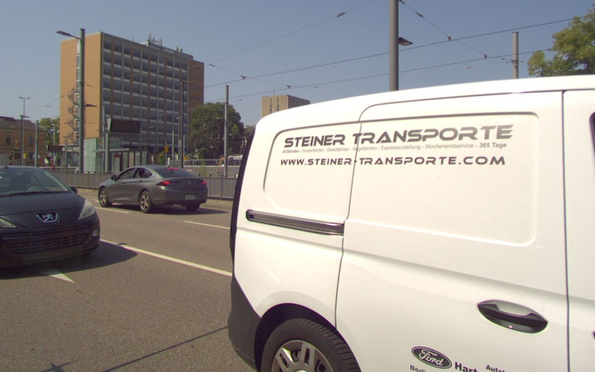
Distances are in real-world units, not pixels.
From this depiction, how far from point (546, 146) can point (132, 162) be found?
43.6 meters

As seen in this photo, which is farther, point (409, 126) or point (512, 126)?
point (409, 126)

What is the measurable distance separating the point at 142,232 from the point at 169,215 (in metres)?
3.05

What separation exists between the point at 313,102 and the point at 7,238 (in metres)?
4.95

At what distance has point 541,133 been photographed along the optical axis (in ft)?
5.50

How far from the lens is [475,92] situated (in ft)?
6.10

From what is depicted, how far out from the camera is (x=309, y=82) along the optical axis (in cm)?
247

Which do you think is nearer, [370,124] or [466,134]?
[466,134]

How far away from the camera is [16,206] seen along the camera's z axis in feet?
19.7

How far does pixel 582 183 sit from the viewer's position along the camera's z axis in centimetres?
145

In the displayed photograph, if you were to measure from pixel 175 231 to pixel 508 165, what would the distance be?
9.18 metres

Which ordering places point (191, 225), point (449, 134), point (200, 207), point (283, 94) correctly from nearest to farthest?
point (449, 134)
point (283, 94)
point (191, 225)
point (200, 207)

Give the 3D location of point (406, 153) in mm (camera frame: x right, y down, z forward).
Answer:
(486, -142, 2023)

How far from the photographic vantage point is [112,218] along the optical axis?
12589 mm

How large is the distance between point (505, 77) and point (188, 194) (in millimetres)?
11244

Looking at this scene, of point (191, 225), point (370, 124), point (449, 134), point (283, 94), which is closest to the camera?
point (449, 134)

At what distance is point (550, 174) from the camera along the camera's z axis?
5.09 ft

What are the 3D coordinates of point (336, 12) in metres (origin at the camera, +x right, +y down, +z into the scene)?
(0.19, -0.82, 2.15)

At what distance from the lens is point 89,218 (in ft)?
22.4

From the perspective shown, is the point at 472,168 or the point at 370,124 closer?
the point at 472,168

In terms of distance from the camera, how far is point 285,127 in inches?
101

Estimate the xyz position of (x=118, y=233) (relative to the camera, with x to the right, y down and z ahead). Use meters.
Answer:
(-3.74, 0.97, 9.61)

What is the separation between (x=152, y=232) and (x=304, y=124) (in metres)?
8.15
